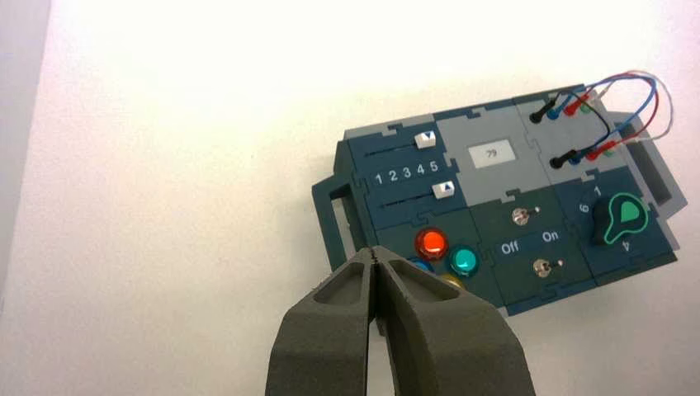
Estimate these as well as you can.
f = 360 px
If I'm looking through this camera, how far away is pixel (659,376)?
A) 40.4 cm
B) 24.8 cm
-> A) 40.4 cm
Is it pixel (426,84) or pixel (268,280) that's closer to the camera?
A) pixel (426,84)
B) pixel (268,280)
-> B) pixel (268,280)
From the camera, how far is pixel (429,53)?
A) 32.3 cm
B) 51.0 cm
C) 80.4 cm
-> B) 51.0 cm
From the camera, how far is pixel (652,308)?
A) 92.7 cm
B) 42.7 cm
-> B) 42.7 cm
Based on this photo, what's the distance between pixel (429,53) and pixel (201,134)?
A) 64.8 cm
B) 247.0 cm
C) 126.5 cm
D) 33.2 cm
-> D) 33.2 cm
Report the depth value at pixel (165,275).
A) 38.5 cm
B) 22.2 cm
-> A) 38.5 cm
